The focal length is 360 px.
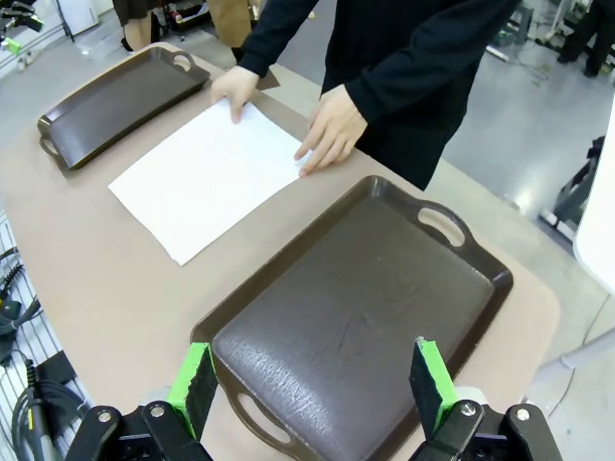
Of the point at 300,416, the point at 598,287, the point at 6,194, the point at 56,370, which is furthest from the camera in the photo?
the point at 598,287

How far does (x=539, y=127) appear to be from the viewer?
84.64 inches

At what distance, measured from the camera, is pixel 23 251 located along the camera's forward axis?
1.735 ft

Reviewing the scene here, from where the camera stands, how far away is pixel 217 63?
2.421m

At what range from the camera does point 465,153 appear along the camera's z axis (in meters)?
1.945

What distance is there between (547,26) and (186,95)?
4.759m

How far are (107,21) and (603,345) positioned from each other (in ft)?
15.096

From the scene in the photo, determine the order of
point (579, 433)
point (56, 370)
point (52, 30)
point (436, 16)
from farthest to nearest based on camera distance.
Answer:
point (52, 30), point (579, 433), point (56, 370), point (436, 16)

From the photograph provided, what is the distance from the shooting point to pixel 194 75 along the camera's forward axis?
781 mm

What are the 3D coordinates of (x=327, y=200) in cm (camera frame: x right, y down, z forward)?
(3.2, -4.8, 58.6)

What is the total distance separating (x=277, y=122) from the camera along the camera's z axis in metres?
0.694

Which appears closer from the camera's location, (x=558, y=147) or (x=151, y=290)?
(x=151, y=290)

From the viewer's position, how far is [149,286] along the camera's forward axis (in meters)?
0.500

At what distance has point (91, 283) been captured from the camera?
49.9 cm

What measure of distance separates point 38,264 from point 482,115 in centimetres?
248.9

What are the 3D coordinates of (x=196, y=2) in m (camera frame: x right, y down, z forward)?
(-0.979, -2.021, 2.669)

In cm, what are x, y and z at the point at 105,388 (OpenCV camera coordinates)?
(-28.0, 21.4, 41.3)

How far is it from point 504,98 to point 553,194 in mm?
946

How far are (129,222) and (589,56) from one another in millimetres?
4273

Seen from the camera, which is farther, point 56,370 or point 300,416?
point 56,370

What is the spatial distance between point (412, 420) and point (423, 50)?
1.724 ft

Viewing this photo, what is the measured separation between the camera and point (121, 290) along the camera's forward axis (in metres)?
0.495

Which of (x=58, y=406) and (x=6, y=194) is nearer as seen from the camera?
(x=58, y=406)
